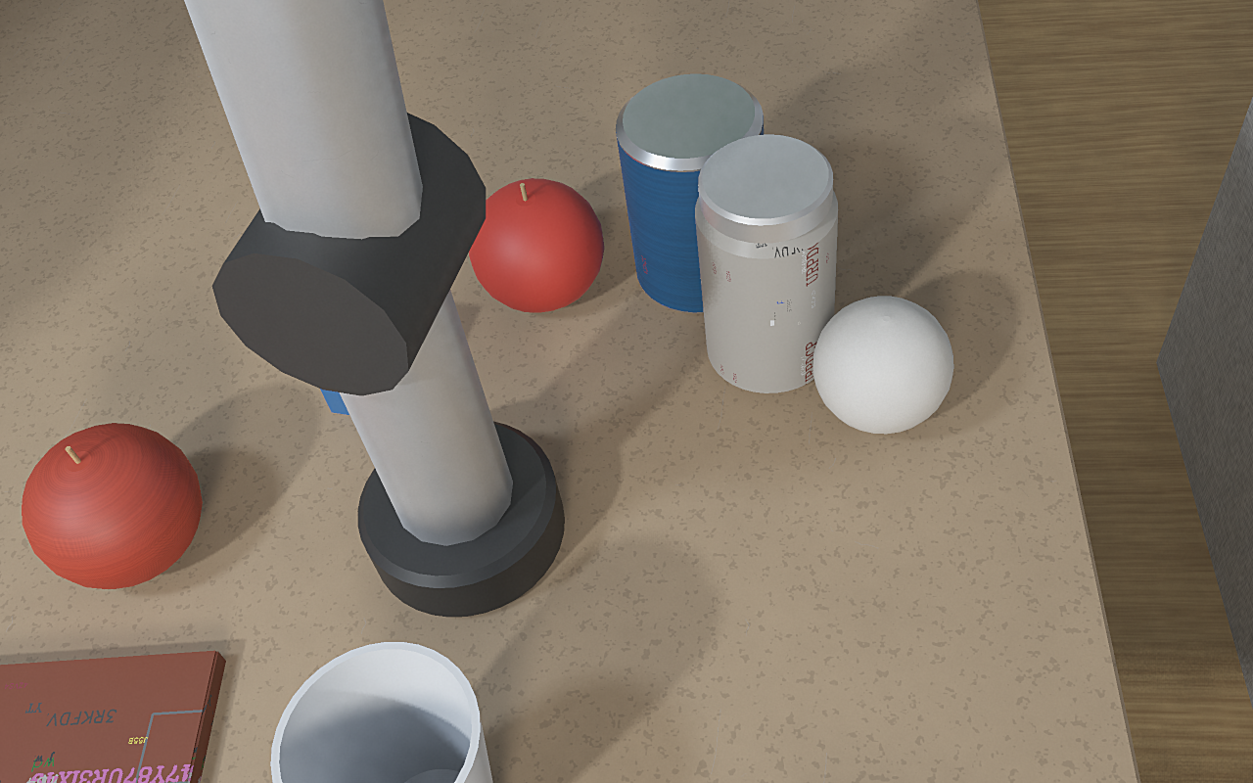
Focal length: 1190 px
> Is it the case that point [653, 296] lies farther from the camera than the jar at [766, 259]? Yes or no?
Yes.
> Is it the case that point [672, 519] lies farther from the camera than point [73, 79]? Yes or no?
No.
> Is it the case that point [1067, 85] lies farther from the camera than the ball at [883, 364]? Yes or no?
Yes.
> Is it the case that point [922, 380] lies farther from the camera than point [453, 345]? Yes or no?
Yes.
